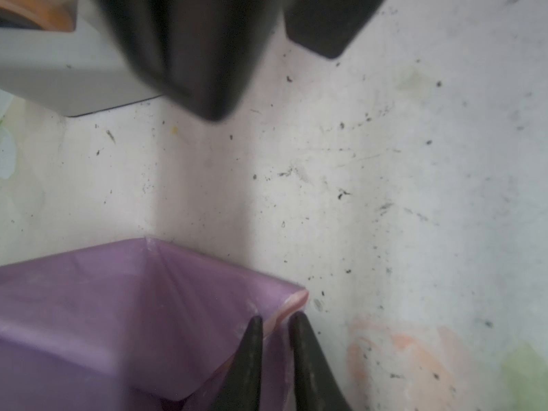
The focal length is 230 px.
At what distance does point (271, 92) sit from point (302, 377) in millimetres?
104

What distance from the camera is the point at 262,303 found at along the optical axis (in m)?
0.100

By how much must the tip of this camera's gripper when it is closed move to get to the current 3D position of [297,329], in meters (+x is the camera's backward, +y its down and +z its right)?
(0.010, -0.006, 0.007)

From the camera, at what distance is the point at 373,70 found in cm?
9.1

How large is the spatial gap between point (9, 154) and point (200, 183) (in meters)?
0.187

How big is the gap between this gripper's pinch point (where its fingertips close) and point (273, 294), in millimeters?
13

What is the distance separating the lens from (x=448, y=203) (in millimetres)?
81

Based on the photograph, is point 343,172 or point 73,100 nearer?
point 343,172

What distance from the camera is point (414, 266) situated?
0.084 metres

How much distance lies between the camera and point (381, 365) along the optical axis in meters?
0.088

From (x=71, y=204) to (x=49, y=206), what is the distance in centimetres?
2.3

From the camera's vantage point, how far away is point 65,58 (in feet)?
0.353

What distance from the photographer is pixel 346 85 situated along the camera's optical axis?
0.095m

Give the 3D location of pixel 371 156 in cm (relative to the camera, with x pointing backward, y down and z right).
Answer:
(-9.1, -1.9, 3.9)

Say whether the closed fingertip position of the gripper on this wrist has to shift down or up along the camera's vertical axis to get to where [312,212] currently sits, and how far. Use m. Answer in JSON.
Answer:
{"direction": "up", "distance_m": 0.045}

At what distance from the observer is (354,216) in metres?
0.092

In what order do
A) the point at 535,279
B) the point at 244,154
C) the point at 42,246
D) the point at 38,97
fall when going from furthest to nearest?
the point at 42,246 > the point at 38,97 > the point at 244,154 > the point at 535,279

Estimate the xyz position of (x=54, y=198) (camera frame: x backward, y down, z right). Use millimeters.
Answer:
(-164, -5, -151)

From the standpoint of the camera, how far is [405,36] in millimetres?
87

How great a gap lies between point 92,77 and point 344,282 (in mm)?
149

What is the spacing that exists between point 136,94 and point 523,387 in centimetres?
19.9

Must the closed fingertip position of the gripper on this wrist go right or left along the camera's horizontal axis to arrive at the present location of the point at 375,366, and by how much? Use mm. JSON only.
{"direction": "right", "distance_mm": 37}

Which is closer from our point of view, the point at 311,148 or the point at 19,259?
the point at 311,148

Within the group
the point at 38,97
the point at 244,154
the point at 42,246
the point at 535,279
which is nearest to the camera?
the point at 535,279

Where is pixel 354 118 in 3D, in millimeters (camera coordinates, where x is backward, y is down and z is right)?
(-93, -34, 33)

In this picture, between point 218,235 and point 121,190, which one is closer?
point 218,235
